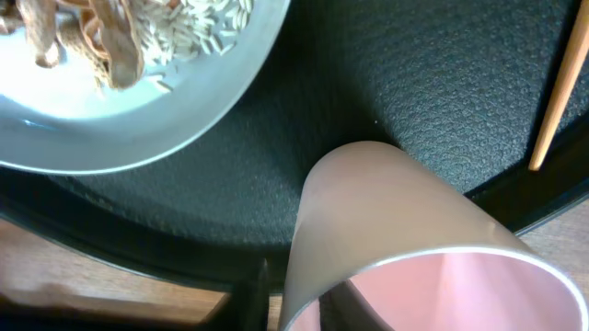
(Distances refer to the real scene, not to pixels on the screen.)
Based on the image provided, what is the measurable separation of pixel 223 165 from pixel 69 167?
2.49 inches

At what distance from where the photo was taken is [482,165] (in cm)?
14.5

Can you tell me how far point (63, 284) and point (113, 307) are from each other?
3.4 centimetres

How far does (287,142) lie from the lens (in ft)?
0.46

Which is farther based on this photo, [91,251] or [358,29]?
[91,251]

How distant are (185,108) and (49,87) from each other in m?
0.06

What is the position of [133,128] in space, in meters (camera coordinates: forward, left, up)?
(0.129, 0.069, 0.016)

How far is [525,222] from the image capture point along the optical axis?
13.7 cm

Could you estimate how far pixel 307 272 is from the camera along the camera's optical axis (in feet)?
0.24

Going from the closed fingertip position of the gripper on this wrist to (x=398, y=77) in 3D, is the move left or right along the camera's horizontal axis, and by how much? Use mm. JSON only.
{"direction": "right", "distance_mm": 45}

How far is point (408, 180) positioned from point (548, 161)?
0.334 ft

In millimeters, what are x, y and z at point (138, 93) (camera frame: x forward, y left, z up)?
(125, 65, 30)

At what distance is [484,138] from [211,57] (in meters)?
0.13

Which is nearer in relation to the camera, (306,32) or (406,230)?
(406,230)

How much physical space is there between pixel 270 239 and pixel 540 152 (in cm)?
13.9

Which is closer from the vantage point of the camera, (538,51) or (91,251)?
(538,51)

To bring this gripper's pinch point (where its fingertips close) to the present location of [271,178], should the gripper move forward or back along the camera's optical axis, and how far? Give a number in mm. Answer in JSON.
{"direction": "forward", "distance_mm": 54}

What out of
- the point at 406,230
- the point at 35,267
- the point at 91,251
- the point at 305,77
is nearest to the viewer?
the point at 406,230

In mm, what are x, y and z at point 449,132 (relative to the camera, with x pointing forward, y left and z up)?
(137, -73, 15)

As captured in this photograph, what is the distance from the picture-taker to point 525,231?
0.452ft

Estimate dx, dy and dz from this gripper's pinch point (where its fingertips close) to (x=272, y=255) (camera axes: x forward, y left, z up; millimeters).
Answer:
(77, 11, -17)

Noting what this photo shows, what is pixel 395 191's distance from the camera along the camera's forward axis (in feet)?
0.27

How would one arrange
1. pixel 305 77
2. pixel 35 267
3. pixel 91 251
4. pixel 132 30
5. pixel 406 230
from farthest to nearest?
1. pixel 35 267
2. pixel 91 251
3. pixel 305 77
4. pixel 132 30
5. pixel 406 230

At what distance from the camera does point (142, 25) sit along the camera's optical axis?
0.11 m

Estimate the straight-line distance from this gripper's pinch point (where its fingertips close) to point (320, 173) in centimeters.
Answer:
4.3

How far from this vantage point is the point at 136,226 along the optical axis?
0.530 feet

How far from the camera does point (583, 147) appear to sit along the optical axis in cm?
13.5
